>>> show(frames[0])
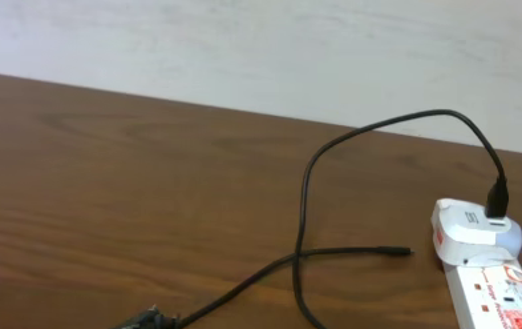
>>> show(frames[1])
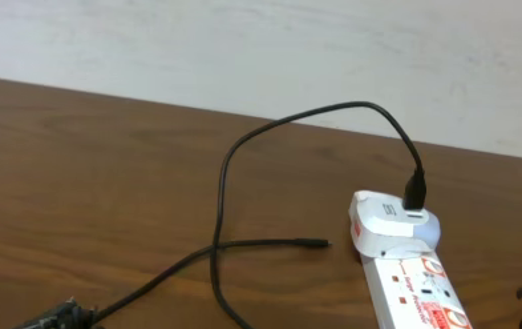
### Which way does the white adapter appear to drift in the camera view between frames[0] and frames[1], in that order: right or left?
Left

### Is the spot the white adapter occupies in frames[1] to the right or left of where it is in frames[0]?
Left

